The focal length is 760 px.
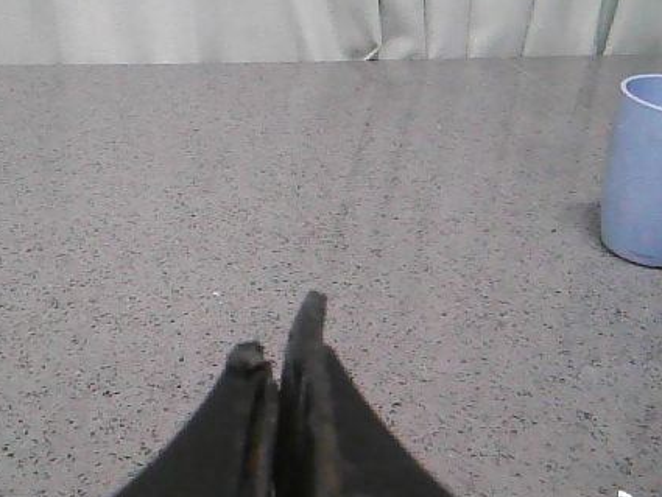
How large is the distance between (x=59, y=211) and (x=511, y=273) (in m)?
0.301

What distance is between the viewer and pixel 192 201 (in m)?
0.537

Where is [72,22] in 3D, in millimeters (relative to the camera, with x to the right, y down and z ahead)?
(-262, -229, 760)

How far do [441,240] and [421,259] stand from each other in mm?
31

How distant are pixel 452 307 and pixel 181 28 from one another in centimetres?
49.0

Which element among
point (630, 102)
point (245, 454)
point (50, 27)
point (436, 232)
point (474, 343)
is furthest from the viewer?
point (50, 27)

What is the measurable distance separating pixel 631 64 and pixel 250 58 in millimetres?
444

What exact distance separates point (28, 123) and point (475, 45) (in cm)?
51.0

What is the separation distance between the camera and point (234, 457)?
84 millimetres

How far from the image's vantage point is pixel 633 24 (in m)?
0.930

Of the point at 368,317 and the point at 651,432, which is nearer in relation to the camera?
the point at 651,432

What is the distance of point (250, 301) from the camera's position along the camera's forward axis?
17.15 inches

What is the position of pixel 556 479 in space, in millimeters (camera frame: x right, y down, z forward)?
(97, 99, 340)

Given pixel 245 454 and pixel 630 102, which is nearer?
pixel 245 454

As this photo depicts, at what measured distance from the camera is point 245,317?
42.4cm

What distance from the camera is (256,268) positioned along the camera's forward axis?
467 millimetres

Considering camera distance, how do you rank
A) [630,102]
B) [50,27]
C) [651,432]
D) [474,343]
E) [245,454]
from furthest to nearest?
[50,27], [630,102], [474,343], [651,432], [245,454]

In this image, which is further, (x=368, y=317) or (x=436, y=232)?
(x=436, y=232)

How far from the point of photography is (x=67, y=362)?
0.379 meters

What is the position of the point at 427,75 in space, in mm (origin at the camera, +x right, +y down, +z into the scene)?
(104, -186, 823)

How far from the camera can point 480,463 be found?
34.4 centimetres

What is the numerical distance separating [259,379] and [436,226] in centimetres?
43.2

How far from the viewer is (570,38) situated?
922 mm
